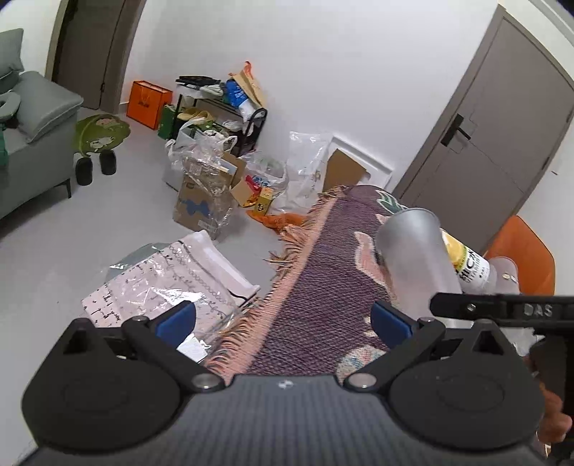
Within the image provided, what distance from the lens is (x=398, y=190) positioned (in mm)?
1638

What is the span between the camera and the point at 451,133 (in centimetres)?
132.8

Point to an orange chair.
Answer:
(527, 258)

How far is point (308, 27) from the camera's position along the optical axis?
1.30m

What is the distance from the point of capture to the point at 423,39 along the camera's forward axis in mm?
1107

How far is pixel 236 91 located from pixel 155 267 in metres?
1.38

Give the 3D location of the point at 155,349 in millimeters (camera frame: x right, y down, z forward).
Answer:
(-40, 34, 71)

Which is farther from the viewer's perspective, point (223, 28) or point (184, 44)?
point (184, 44)

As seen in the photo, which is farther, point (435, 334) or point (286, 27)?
point (286, 27)

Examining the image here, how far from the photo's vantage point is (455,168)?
4.660ft

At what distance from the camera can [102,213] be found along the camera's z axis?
3.586ft

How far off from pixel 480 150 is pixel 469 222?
516mm

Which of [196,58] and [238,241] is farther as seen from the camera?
[196,58]

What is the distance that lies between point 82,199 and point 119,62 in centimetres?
141.9

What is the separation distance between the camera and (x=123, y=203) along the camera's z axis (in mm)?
1205

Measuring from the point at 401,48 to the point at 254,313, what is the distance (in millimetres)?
1731

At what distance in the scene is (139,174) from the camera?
4.644 feet

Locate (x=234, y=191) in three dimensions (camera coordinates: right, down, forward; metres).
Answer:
(-0.258, -0.246, 1.347)
